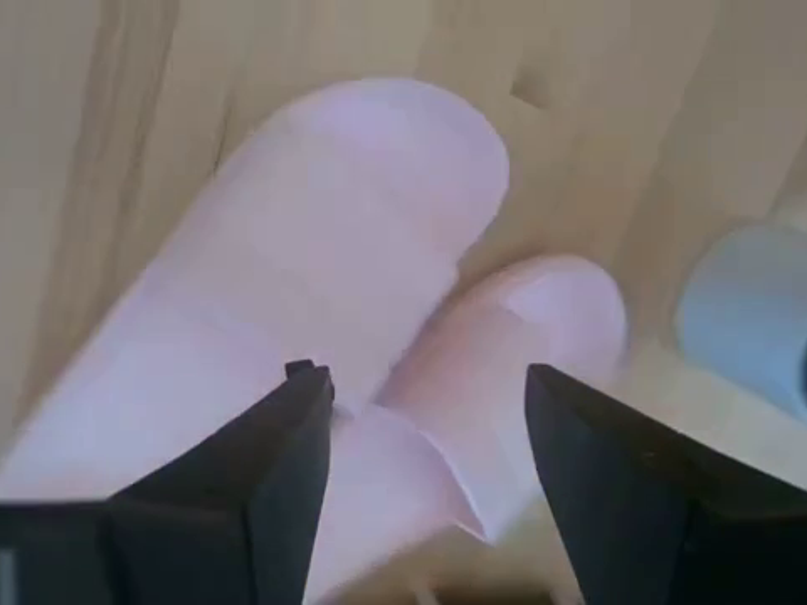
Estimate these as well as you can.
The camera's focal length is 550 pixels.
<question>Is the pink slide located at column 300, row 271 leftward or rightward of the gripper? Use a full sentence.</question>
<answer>For alignment with the pink slide located at column 300, row 271, the direction of travel is left.</answer>
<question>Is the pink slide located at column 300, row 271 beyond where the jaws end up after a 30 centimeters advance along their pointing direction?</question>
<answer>no</answer>
